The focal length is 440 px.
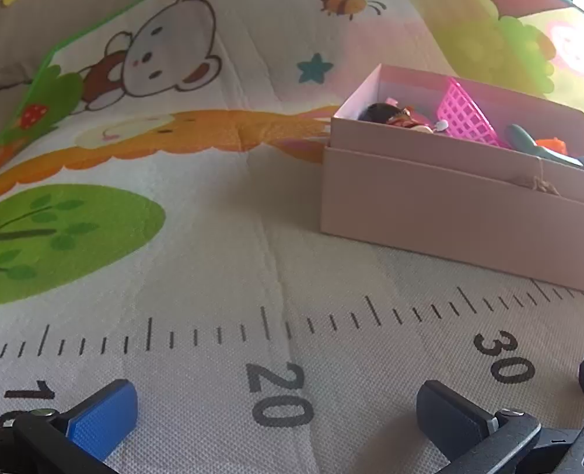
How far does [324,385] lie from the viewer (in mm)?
158

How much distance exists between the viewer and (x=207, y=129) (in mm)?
397

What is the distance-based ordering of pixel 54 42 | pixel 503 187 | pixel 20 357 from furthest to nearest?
1. pixel 54 42
2. pixel 503 187
3. pixel 20 357

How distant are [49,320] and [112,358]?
4.5 centimetres

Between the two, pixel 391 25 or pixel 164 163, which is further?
pixel 391 25

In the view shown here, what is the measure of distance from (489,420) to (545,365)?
9.8cm

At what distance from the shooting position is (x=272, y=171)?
1.036 feet

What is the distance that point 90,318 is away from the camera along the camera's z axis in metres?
0.182

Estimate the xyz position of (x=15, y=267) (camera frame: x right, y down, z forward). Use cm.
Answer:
(-15.7, 1.4, 21.3)

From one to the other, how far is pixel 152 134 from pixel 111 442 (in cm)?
33.0

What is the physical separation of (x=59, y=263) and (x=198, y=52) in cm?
45.6

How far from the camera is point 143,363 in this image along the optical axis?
0.162m

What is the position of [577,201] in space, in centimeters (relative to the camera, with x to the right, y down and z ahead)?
(14.5, -2.2, 18.8)

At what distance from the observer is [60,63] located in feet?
2.143

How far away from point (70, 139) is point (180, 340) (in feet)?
1.056

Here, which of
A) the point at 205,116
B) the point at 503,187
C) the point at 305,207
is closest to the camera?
the point at 503,187

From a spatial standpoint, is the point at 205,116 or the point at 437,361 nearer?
the point at 437,361

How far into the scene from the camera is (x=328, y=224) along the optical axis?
24.2 centimetres

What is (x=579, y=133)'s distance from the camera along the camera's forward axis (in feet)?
1.071

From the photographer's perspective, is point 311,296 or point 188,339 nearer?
point 188,339

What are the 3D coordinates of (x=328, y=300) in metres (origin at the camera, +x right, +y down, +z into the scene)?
(0.017, 0.029, 0.200)

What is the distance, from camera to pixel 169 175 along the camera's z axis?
0.309m

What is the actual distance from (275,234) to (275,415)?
0.120 meters
